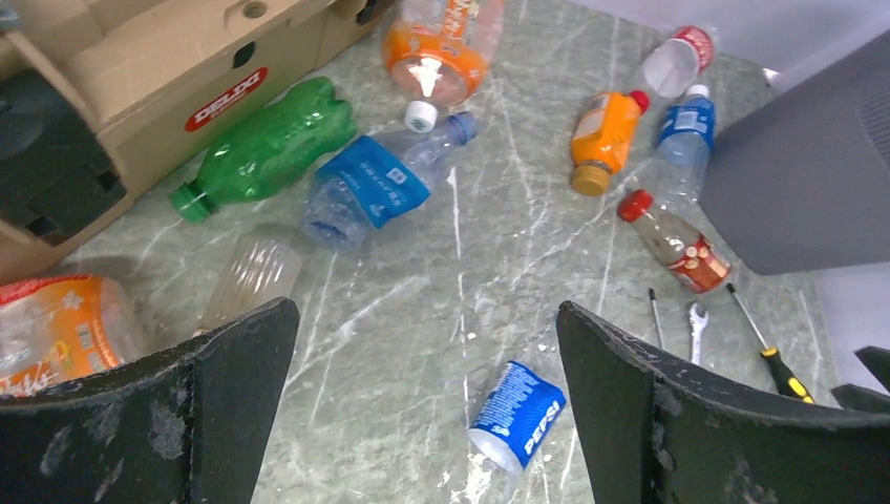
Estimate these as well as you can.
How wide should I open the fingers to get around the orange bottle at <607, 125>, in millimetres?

approximately 65 millimetres

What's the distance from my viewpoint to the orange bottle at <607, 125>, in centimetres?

approximately 51.2 centimetres

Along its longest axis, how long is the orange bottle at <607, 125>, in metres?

approximately 0.125 metres

